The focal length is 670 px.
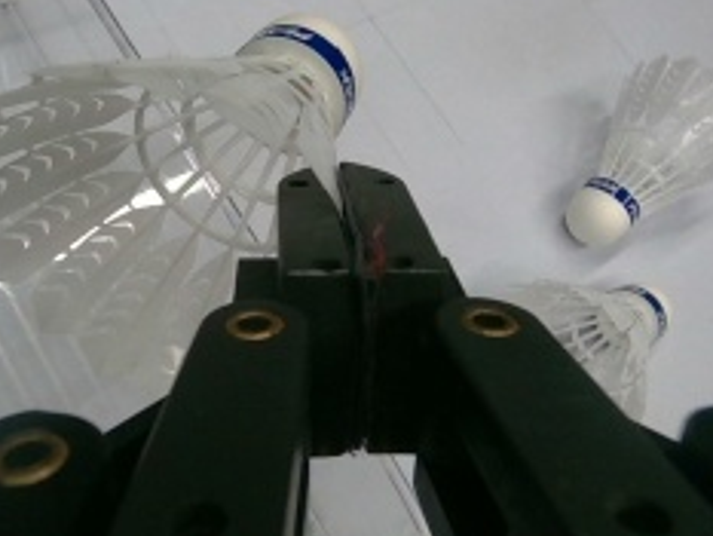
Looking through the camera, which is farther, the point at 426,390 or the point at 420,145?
the point at 420,145

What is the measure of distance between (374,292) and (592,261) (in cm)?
23.0

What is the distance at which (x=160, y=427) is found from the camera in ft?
0.204

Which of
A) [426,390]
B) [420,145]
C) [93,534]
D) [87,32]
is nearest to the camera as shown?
[93,534]

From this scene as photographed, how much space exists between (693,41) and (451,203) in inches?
7.51

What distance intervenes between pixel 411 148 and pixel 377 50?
5.0 centimetres

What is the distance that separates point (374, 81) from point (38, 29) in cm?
13.8

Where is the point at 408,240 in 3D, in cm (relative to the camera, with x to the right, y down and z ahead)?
(0.7, -0.4, 9.8)

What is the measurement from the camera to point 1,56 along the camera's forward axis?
0.778 ft

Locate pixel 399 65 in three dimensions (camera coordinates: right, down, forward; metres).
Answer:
(0.018, -0.090, 0.298)

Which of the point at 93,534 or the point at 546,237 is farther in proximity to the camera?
the point at 546,237

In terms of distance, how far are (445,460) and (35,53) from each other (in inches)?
9.17

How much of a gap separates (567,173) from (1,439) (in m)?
0.285

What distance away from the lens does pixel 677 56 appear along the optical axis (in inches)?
14.20

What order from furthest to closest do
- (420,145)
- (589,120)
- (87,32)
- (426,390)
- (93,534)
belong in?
(589,120), (420,145), (87,32), (426,390), (93,534)

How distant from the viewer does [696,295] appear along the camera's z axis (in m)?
0.308

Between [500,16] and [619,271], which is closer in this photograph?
[619,271]

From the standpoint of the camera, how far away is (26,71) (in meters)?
0.238

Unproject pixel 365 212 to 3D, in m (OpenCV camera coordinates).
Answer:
(0.001, -0.009, 0.106)

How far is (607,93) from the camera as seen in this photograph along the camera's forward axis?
0.334 m

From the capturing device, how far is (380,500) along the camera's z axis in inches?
9.01

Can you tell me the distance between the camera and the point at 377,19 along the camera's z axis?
30.3 centimetres

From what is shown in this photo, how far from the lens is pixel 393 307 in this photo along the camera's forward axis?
8.8cm
